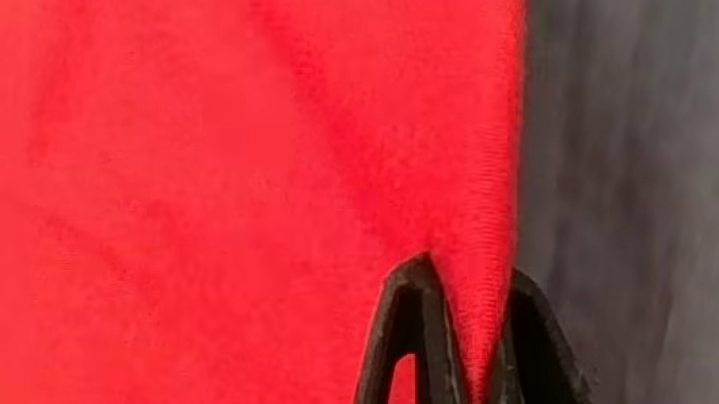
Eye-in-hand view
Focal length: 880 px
1. how far away is the point at (712,301) from the camera in this shot
Give it in metres. Number only.
0.172
2. Range to the point at (238,38)? Give it in metres. Number only.
0.188
3. please estimate depth for the point at (34,300)
Give it in metres. Number only.
0.210
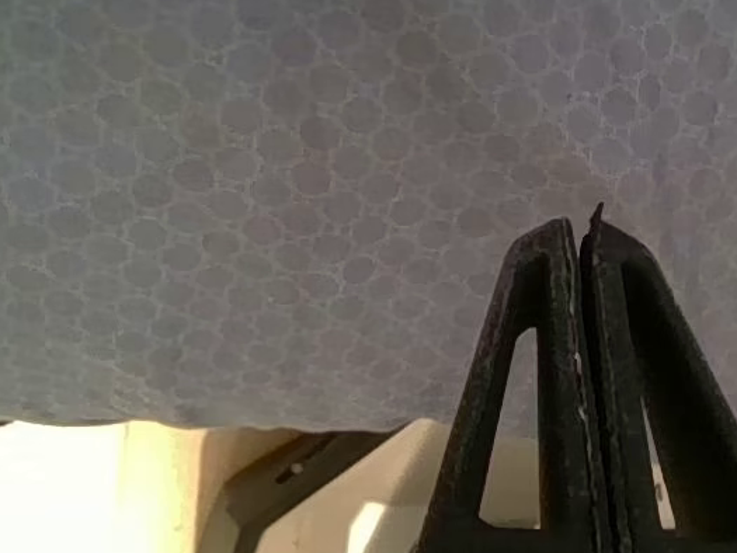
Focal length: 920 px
4. how far away is the point at (2,219) from the camera in this shot
Give it in metres. Number only.
0.171
5. Range to the point at (156,0)? Give it in metres. Number only.
0.153
6. please estimate depth for the point at (17,317)
Give it in metres. Number only.
0.185
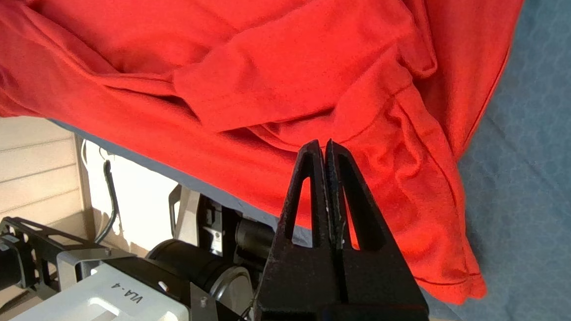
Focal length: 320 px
7. how far away is the point at (75,113) from the camera in this shot
Give it in metres. Number only.
0.348
8. Range to the point at (237,158)? Give it in metres. Number only.
0.244
9. please estimate depth for the point at (248,116)
Give it in metres. Number only.
0.213
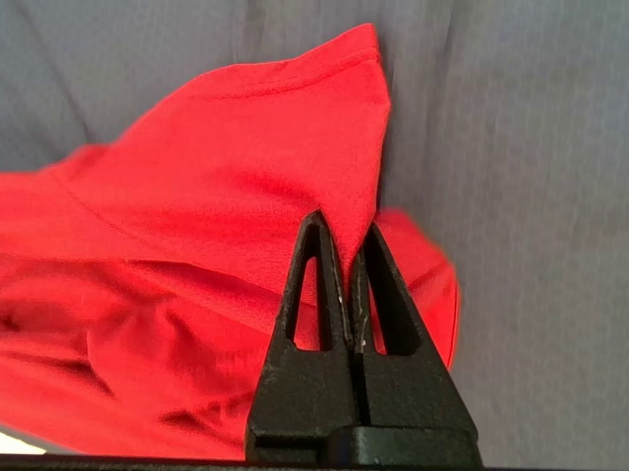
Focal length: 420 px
10. how far away is the point at (611,24) from the camera in this shot
Give it in metres. Number only.
0.192
11. Range to the point at (605,295)? Give it in metres. Number only.
0.198
12. please estimate depth for the point at (505,31)
Give it in metres. Number only.
0.205
